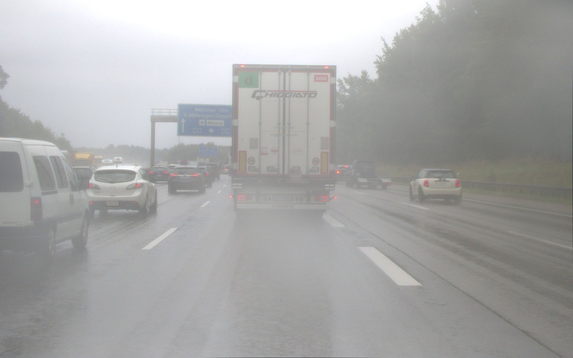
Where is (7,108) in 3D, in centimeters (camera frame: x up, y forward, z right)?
(93, 1435, -389)

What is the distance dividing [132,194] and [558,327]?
19987 mm

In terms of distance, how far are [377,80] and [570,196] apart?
26.9 metres

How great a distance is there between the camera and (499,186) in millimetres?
64416

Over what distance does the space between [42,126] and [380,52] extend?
12.1 metres

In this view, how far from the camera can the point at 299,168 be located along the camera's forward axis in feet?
83.5

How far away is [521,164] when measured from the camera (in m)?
69.2

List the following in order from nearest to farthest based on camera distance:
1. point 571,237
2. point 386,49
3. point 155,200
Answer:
point 571,237
point 386,49
point 155,200

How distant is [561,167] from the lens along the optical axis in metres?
57.8

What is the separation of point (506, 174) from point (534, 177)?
4.16 metres

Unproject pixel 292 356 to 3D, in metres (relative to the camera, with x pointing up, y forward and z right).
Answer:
(-4.44, 25.27, 0.19)

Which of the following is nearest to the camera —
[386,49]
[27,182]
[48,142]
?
[27,182]

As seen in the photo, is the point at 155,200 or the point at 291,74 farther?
the point at 155,200

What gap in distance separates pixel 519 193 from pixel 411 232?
32.7 m

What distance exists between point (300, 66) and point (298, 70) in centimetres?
23

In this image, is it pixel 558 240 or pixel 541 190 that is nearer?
pixel 558 240

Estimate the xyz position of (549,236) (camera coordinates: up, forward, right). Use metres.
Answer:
(-1.29, 21.56, 5.59)

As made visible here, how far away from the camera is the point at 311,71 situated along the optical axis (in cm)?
2536

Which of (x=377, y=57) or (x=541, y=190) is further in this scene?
(x=541, y=190)

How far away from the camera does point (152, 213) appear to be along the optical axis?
28750 mm

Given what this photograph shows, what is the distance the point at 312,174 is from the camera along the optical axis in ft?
83.5

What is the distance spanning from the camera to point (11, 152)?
47.7 ft

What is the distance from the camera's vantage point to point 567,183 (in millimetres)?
50494
